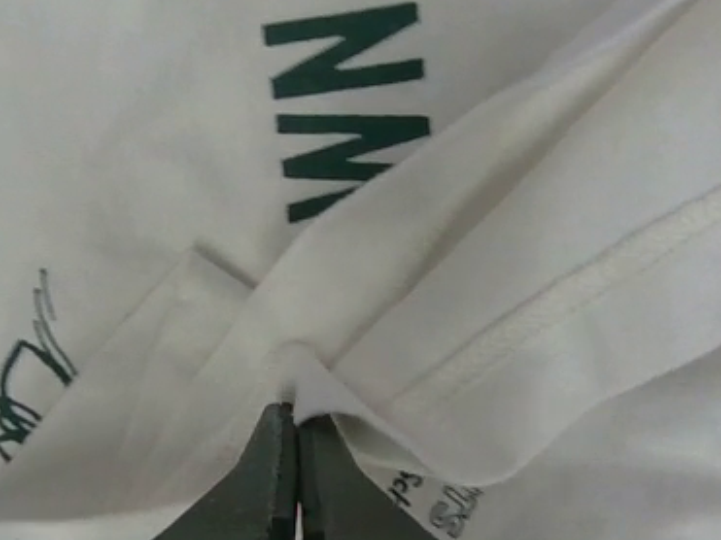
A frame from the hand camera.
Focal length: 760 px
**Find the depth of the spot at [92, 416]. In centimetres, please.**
16.5 centimetres

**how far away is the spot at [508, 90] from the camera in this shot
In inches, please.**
5.8 inches

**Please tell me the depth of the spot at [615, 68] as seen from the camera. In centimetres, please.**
14.4 centimetres

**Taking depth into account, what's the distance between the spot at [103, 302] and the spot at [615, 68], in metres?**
0.111 metres

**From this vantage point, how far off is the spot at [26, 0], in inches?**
5.9 inches

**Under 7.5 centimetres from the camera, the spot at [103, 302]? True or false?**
false

